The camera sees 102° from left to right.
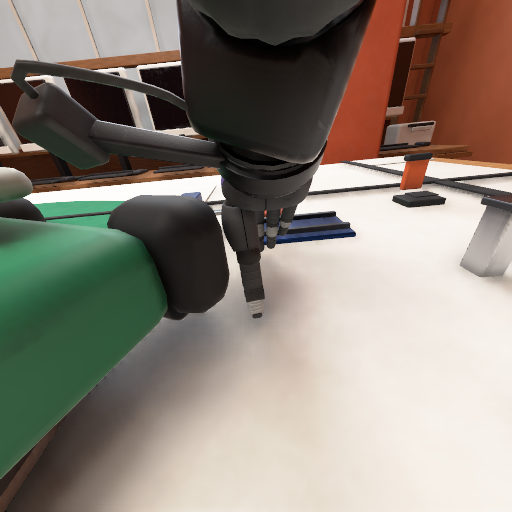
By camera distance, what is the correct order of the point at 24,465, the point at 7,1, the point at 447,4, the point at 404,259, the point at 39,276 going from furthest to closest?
1. the point at 7,1
2. the point at 447,4
3. the point at 404,259
4. the point at 24,465
5. the point at 39,276

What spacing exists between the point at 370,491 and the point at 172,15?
3.737 metres

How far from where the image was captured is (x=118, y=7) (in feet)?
7.495

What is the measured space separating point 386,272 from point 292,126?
0.793 ft

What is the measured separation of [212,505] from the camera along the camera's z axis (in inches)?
4.07

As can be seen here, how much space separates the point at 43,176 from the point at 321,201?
432.1 cm

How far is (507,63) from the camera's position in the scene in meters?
1.808

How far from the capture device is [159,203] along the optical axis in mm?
138

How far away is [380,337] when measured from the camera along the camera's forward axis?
17.8cm

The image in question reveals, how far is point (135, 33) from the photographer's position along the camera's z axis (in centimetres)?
238.8

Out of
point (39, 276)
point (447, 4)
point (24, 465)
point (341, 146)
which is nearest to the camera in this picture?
point (39, 276)

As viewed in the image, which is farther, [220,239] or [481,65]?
[481,65]

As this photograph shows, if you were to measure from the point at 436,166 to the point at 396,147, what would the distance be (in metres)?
1.266

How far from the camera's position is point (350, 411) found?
0.133 meters

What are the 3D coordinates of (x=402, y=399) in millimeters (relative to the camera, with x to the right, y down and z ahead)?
(97, 95, 136)

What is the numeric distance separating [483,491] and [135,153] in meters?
0.230

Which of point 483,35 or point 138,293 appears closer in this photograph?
point 138,293

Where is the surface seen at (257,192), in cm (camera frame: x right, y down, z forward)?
(0.1, -3.5, 11.2)

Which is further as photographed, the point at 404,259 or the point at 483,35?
the point at 483,35

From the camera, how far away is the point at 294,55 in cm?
6.6

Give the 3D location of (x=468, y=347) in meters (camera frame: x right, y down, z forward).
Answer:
(0.168, 0.072, 0.163)

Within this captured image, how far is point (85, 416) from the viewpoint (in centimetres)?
14.4

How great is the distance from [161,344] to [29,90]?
0.604 ft
